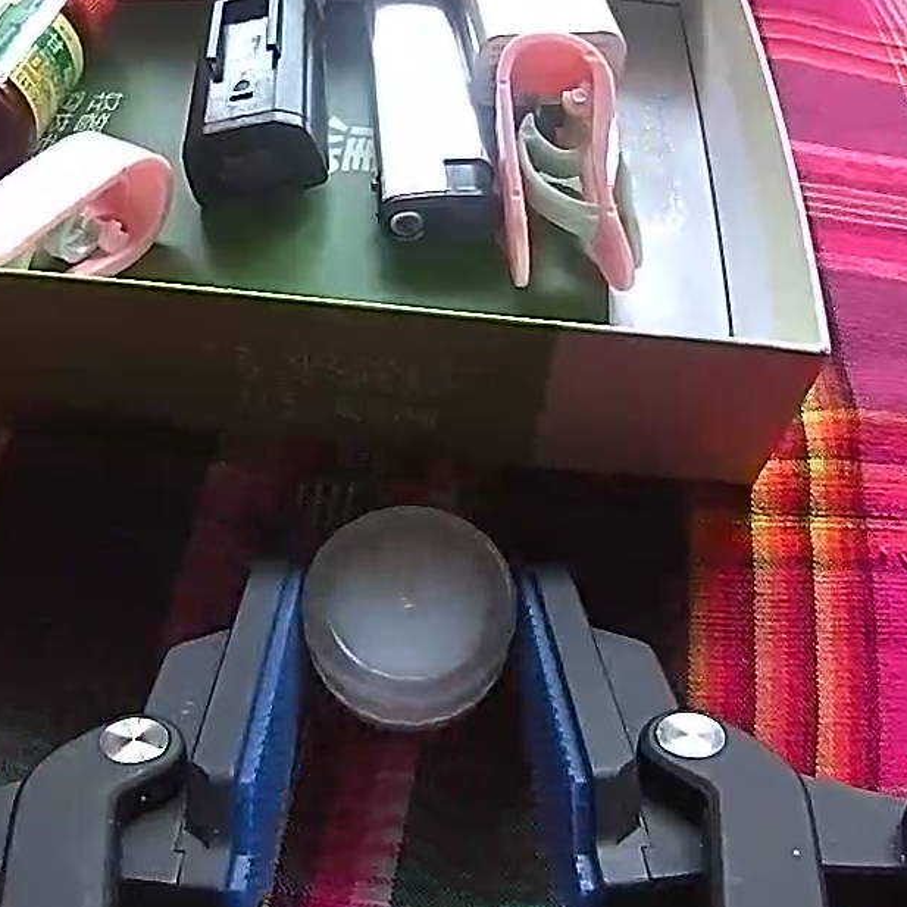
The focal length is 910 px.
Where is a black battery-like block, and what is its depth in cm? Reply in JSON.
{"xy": [260, 112], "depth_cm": 16.4}
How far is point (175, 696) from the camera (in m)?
0.087
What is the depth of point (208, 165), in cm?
16.7
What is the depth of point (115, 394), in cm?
13.9
